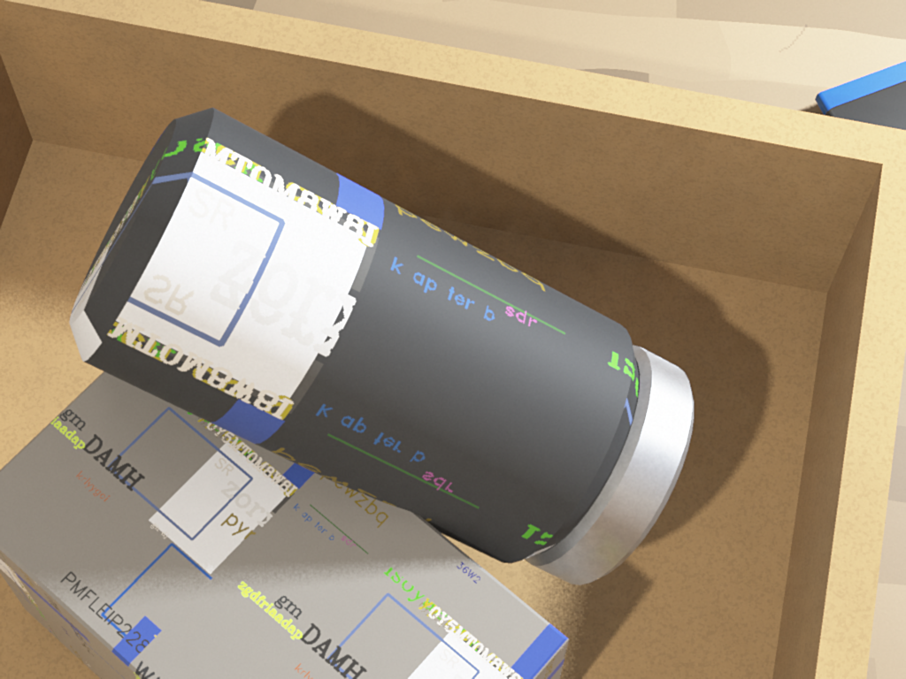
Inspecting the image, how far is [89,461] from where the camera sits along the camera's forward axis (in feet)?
1.364

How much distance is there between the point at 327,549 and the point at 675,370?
9.2 cm

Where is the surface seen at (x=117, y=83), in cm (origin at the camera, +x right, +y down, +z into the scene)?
(-9.3, -7.1, 50.2)

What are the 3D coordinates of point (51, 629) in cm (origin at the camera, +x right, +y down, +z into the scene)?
(-10.3, 7.5, 46.7)

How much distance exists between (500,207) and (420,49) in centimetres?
6.4

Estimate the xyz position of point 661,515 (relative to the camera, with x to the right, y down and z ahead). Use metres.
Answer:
(0.056, 0.048, 0.493)

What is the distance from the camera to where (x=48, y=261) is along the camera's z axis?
20.66 inches

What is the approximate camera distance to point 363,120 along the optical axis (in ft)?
1.615

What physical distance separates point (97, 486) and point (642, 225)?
0.584 feet

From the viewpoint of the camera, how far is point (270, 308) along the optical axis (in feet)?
1.241

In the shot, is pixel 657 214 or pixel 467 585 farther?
pixel 657 214

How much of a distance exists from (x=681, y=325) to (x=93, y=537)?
0.189 metres

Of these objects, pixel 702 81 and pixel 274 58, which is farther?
pixel 702 81

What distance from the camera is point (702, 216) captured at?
0.499m

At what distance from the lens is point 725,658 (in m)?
0.476

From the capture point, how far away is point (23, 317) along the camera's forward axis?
1.696 ft

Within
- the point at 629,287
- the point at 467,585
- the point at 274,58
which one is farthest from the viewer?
the point at 629,287

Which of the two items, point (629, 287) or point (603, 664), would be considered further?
point (629, 287)

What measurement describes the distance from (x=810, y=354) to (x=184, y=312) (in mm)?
209

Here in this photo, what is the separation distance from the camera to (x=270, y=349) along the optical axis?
381 millimetres

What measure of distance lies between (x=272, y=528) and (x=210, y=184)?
8.2 cm

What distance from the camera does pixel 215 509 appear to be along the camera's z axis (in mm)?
411

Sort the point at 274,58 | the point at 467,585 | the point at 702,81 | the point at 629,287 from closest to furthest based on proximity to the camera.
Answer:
the point at 467,585 → the point at 274,58 → the point at 629,287 → the point at 702,81
